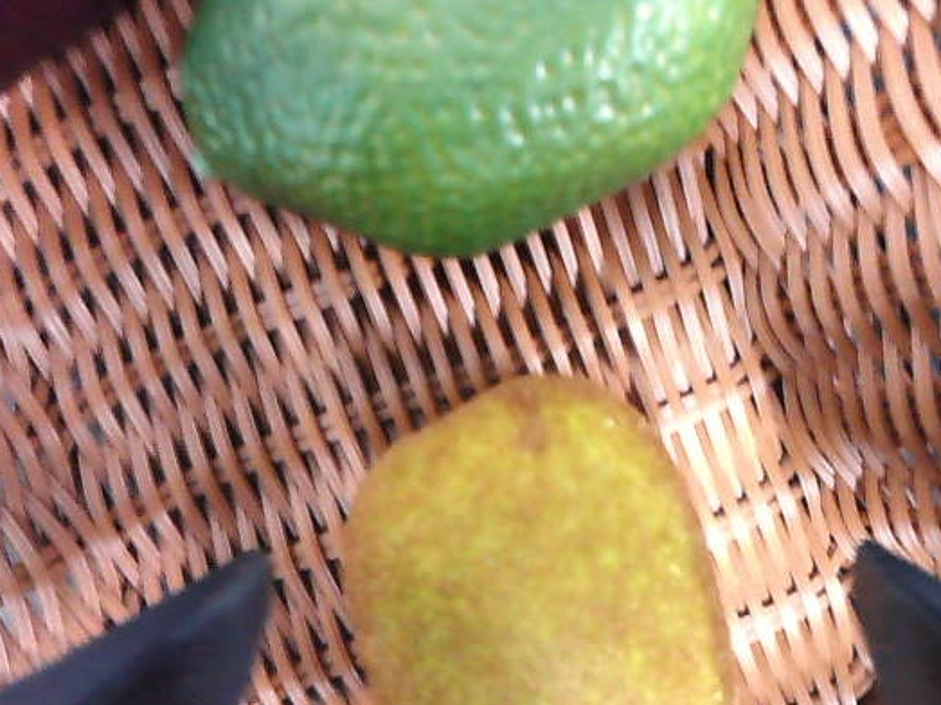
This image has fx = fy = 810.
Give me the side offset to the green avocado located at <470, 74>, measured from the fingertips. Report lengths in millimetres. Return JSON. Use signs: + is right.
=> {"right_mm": -13}
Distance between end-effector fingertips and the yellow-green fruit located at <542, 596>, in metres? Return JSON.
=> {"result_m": 0.011}
